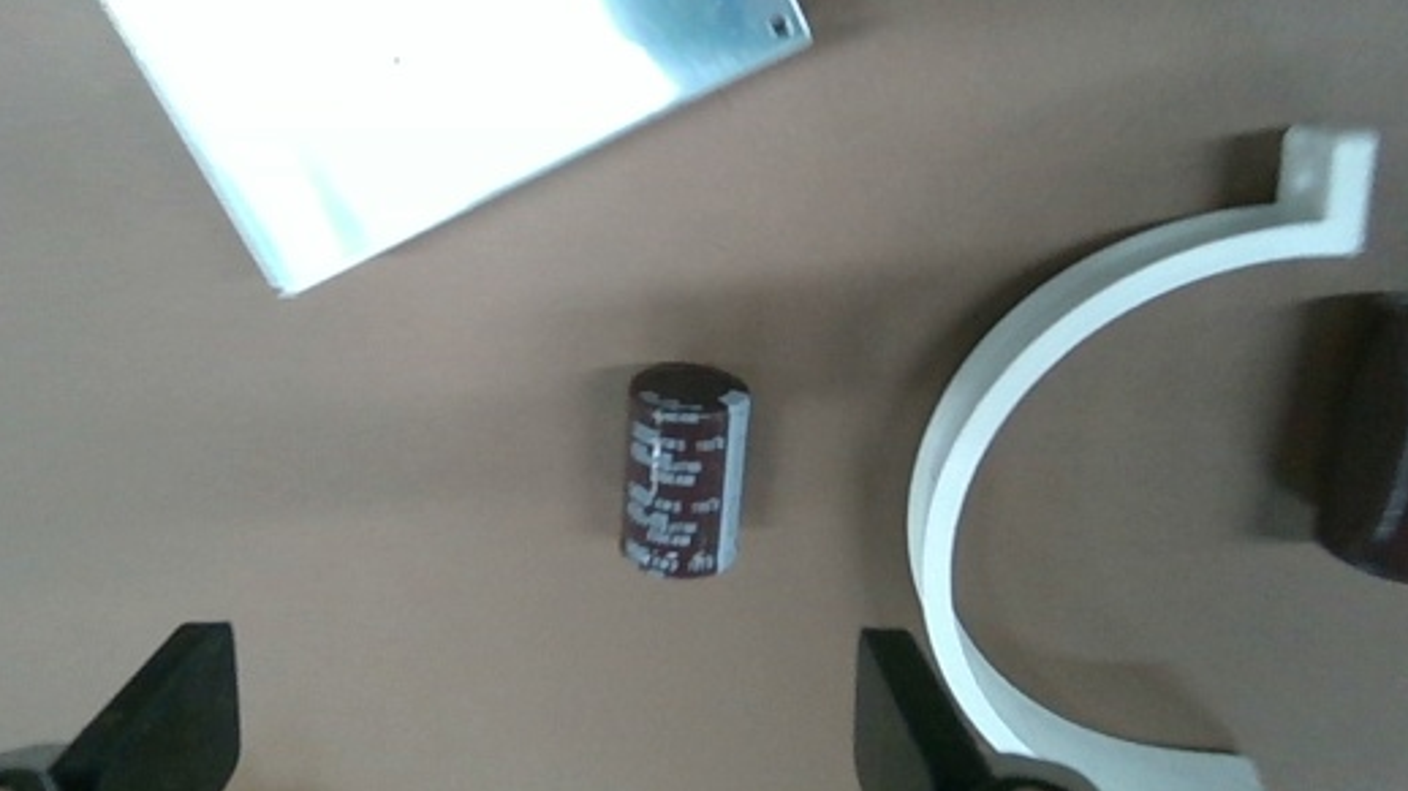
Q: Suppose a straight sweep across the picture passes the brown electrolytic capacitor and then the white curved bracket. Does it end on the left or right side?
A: right
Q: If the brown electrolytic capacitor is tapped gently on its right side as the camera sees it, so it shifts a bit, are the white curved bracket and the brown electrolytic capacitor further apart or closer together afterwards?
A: further apart
